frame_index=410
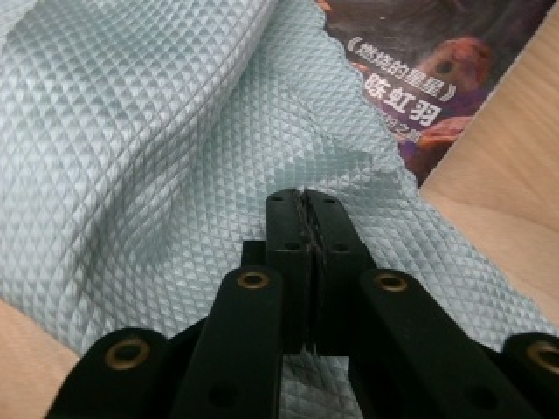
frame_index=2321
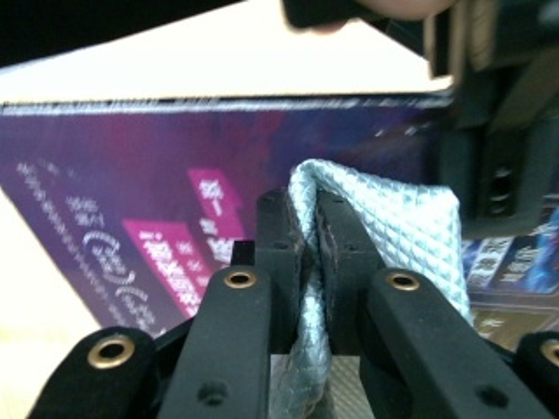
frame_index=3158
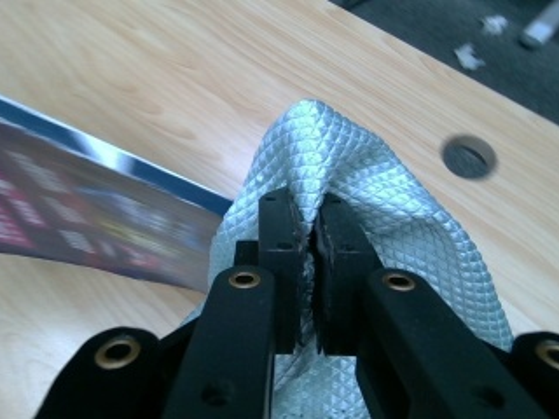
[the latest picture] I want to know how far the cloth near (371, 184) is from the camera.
approximately 119 millimetres
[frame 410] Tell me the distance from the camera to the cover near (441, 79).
approximately 132 millimetres
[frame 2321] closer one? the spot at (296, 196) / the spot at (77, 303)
the spot at (296, 196)
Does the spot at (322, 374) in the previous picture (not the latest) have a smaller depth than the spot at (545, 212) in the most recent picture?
yes
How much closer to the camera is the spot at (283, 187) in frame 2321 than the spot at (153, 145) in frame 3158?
239 millimetres
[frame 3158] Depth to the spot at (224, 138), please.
approximately 362 millimetres
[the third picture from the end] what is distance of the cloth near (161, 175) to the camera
approximately 93 millimetres
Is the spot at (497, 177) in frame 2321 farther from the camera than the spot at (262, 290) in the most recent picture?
yes
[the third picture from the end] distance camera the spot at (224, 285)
approximately 68 millimetres
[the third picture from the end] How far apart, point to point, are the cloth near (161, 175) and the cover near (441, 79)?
approximately 101 millimetres
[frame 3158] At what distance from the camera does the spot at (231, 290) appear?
approximately 69 millimetres
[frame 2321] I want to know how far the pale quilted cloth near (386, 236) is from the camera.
approximately 95 millimetres
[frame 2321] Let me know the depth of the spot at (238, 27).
approximately 519 millimetres
